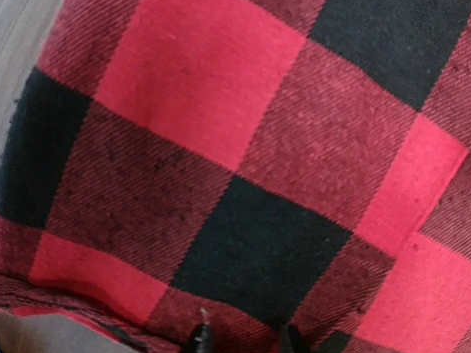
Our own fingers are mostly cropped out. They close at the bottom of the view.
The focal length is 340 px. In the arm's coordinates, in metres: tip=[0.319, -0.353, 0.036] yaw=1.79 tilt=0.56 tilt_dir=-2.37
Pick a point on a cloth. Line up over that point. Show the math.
Cloth: pixel (284, 119)
Going straight down, the gripper lands at: (245, 340)
Error right in the picture ≈ 0.013 m
Error up in the picture ≈ 0.064 m
Picture right, in the arm's axes = (cos(yaw), sin(yaw)) = (cos(1.79), sin(1.79)) = (-0.217, 0.976)
Picture up, in the arm's axes = (-sin(yaw), cos(yaw)) = (-0.976, -0.217)
Move = error right × picture right + error up × picture up = 0.013 × (-0.217, 0.976) + 0.064 × (-0.976, -0.217) = (-0.065, -0.001) m
New position = tip + move = (0.319, -0.353) + (-0.065, -0.001) = (0.254, -0.354) m
Distance to move = √((-0.065)² + (-0.001)²) = 0.065 m
Lined up already (within 0.02 m)? 0.065 ≥ 0.02, so no
